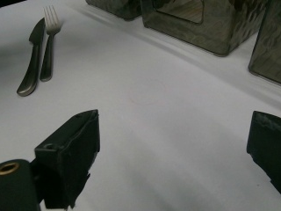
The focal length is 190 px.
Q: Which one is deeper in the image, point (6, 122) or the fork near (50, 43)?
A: My answer is the fork near (50, 43).
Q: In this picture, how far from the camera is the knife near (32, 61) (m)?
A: The camera is 0.268 meters from the knife near (32, 61).
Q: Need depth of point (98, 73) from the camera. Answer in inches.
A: Approximately 9.3 inches.
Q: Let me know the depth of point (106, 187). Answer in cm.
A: It's about 13.8 centimeters away.
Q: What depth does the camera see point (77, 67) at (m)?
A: About 0.253 meters.
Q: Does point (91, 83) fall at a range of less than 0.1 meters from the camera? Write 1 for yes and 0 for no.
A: 0
